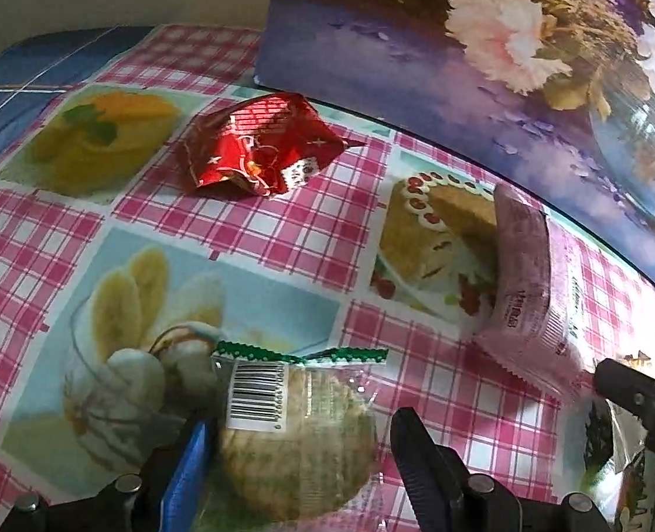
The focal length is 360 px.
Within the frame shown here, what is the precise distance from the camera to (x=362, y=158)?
20.7 cm

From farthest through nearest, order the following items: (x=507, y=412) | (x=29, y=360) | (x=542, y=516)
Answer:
1. (x=507, y=412)
2. (x=29, y=360)
3. (x=542, y=516)

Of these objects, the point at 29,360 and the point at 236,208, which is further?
the point at 236,208

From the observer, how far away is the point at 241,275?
14.9 cm

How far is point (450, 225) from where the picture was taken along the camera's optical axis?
0.193 meters

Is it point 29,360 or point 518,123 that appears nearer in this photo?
point 29,360

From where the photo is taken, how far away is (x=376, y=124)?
23.4 centimetres

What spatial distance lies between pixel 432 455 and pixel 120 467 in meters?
0.105

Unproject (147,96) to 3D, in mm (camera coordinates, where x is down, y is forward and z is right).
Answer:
(-127, 215, -124)

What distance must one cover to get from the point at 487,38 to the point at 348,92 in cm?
10.3

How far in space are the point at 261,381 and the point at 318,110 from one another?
0.189 meters

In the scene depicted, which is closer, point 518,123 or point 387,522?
point 387,522

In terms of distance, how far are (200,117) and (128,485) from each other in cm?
20.8

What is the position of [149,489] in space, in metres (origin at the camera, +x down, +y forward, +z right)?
(0.048, 0.060, -0.039)

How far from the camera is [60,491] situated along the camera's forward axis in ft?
0.278

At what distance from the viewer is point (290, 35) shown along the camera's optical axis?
209 mm

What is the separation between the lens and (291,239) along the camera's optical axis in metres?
0.164

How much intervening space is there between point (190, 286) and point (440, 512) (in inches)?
4.85

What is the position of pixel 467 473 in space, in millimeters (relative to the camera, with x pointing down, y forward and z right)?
(49, 72, 35)

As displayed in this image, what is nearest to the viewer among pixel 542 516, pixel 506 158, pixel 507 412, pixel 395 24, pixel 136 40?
pixel 542 516

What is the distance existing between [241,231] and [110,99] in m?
0.169

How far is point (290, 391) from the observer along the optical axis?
0.355ft

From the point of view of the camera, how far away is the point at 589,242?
227 millimetres
